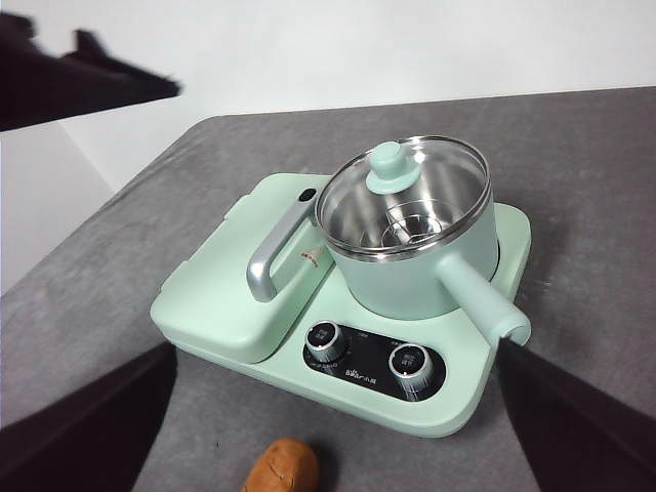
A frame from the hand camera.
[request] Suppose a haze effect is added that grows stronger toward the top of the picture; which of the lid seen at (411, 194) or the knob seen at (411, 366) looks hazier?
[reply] the lid
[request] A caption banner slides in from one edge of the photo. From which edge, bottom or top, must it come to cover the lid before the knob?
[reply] top
